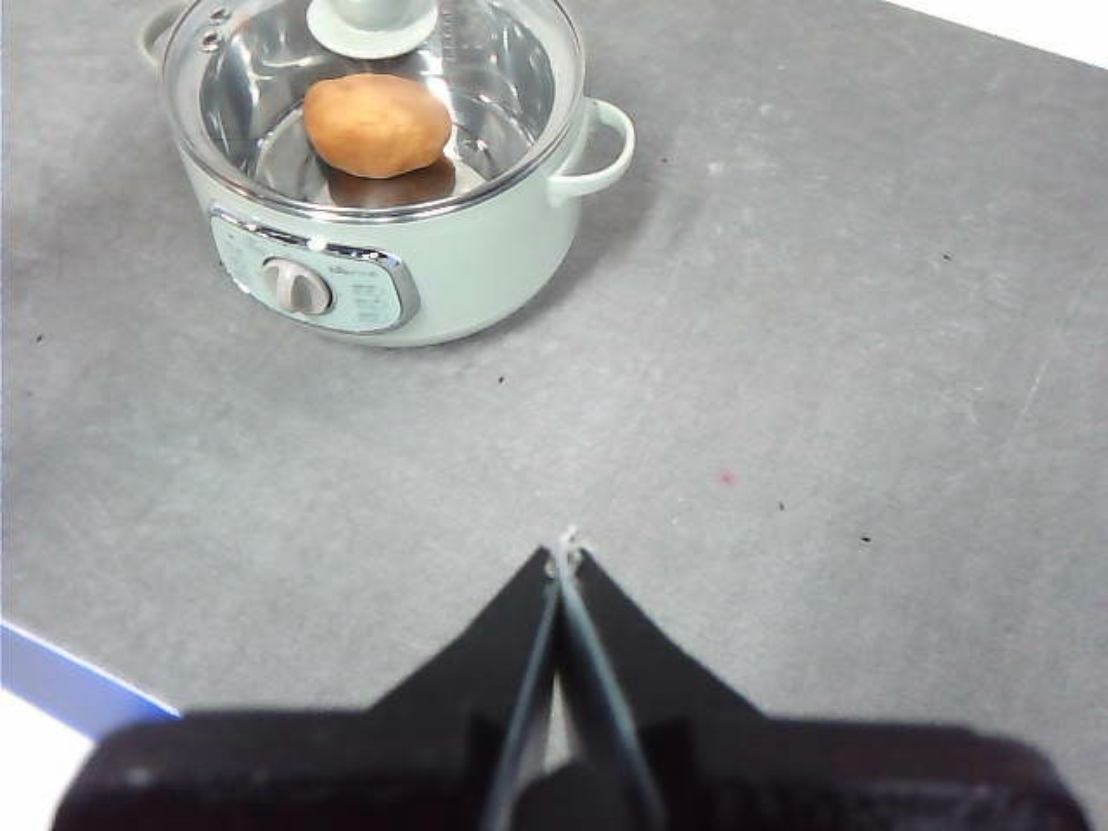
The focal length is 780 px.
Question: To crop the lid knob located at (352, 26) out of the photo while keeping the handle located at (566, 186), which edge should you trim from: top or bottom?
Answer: Top.

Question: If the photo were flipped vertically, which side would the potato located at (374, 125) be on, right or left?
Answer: Left.

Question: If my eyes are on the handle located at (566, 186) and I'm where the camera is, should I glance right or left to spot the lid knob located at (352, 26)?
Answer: Left.

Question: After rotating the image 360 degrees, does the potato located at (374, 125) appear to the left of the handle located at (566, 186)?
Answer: Yes.

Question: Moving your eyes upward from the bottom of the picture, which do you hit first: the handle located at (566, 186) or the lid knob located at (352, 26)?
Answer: The handle.

